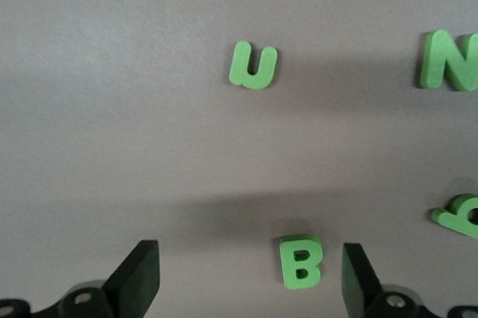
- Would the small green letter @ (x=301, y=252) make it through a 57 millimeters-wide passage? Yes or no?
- yes
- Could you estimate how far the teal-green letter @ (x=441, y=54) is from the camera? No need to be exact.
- 200 millimeters
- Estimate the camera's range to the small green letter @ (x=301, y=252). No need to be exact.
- 223 millimeters
